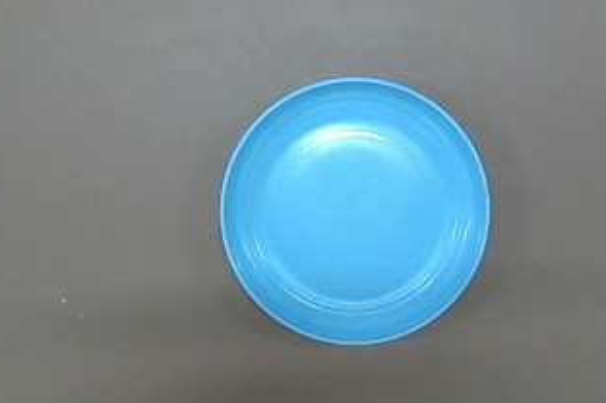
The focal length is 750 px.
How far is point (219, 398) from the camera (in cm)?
58.9
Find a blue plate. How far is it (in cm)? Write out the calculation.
Location: (355, 198)
Edges: (260, 116), (449, 305)
Size in pixels = √((449 - 260)² + (305 - 116)²) = 267 px
True size ≈ 19.7 cm
Depth = focal length · true size / size in pixels = 750 · 19.7 / 267 = 55.3 cm
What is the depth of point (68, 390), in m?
0.593
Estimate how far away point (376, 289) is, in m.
0.571
